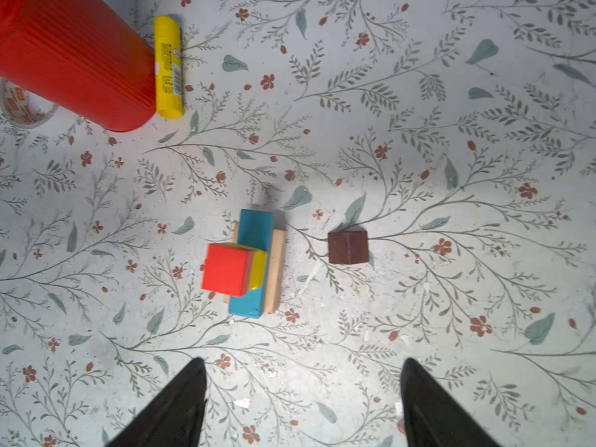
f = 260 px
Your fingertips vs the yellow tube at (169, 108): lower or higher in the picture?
Lower
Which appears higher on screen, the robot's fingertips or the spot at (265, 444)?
The robot's fingertips
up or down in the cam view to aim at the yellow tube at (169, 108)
Up
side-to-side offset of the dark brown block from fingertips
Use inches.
Right by 1.7in
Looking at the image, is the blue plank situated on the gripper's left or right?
Left
